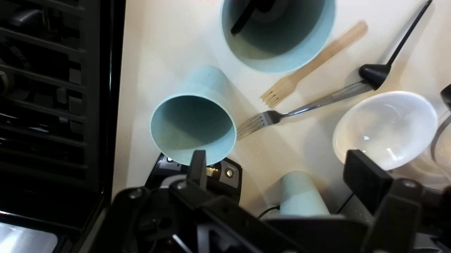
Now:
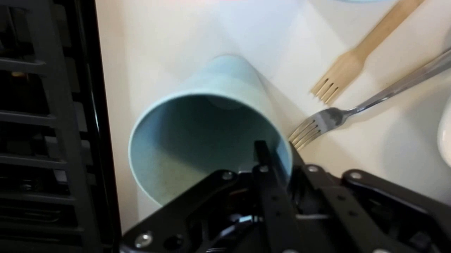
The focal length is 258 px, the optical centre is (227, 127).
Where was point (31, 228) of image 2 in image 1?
[46, 161]
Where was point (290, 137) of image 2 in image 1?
[243, 125]
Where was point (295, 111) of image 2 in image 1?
[251, 108]
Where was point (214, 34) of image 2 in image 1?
[202, 50]
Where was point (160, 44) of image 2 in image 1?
[165, 49]
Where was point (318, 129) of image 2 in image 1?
[263, 123]
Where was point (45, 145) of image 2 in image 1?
[68, 102]
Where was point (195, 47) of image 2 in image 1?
[188, 56]
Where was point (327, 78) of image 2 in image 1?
[271, 91]
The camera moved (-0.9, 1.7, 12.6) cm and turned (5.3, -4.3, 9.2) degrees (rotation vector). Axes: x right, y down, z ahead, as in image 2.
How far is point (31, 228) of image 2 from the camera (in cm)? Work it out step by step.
In image 1: (46, 161)
Lens distortion: small
With the camera's turn undone = (46, 161) rotated by (-5.3, 4.3, -9.2) degrees = (79, 210)
Shift in x = 79 − 31 = 48 px
Pixels from centre = 79 − 227 = -148 px
Depth = (focal length × move right − pixels from centre × move ahead) ÷ shift = (258 × (-0.9) − (-148) × 12.6) ÷ 48 = (-232.2 − (-1864.8)) ÷ 48 = 1632.6 ÷ 48 = 34.0 cm
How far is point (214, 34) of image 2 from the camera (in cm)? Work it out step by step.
In image 1: (202, 50)
Lens distortion: small
With the camera's turn undone = (202, 50) rotated by (-5.3, 4.3, -9.2) degrees = (212, 79)
Shift in y = 79 − 34 = 45 px
Pixels from centre = 79 − 127 = -48 px
Depth = (focal length × move down − pixels from centre × move ahead) ÷ shift = (258 × 1.7 − (-48) × 12.6) ÷ 45 = (438.6 − (-604.8)) ÷ 45 = 1043.4 ÷ 45 = 23.2 cm
